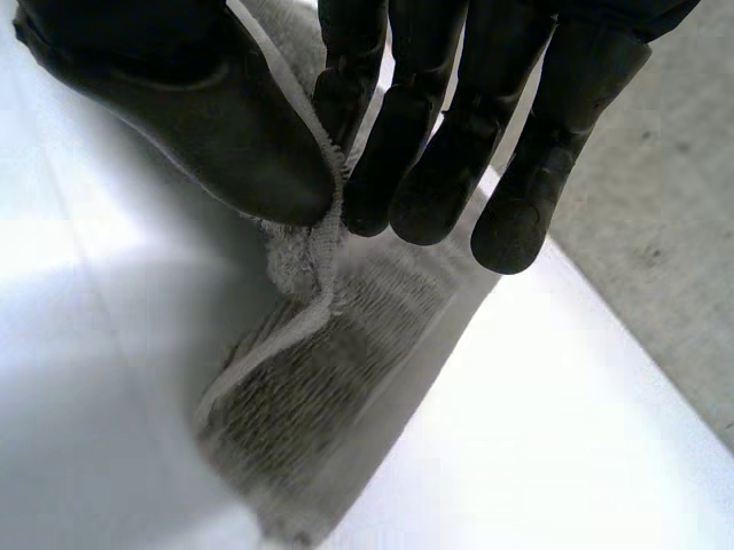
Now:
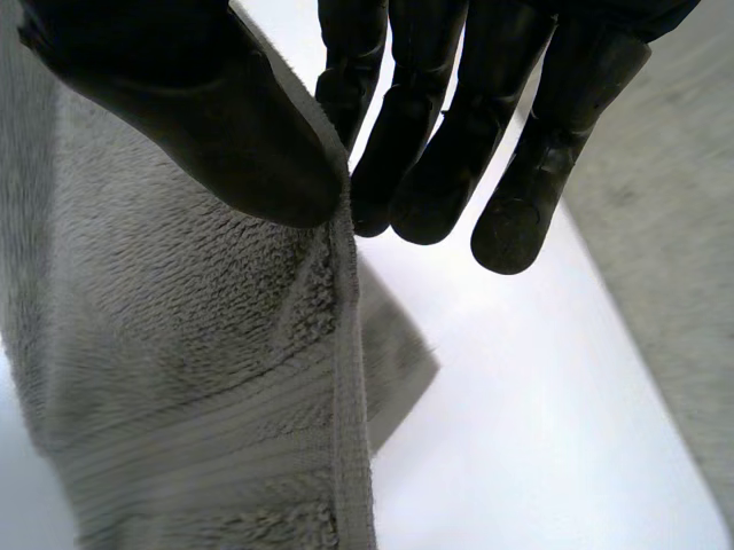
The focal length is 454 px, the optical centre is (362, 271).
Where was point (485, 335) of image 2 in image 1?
[569, 446]
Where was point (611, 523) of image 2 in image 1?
out of view
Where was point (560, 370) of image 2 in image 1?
[656, 477]
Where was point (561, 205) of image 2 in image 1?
[580, 274]
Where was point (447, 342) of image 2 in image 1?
[533, 466]
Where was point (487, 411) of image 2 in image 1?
out of view
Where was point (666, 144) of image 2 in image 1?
[688, 195]
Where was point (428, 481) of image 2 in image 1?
out of view
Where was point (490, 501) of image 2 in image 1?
out of view
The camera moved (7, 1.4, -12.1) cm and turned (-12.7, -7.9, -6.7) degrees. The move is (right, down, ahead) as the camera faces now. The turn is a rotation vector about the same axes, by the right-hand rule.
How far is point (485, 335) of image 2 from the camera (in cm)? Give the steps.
In image 1: (569, 446)
Lens distortion: small
Without the rotation = (569, 446) rotated by (12.7, 7.9, 6.7) degrees = (616, 372)
Shift in x = 616 - 485 = 131 px
Pixels from centre = 616 - 362 = 254 px
Depth = (focal length × move right - pixels from centre × move ahead) / shift = (454 × 7 - 254 × (-12.1)) / 131 = (3178 - (-3073.4)) / 131 = 6251.4 / 131 = 47.7 cm
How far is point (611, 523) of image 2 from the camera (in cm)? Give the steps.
In image 1: out of view, so can't triangulate
Depth ≈ 47.3 cm
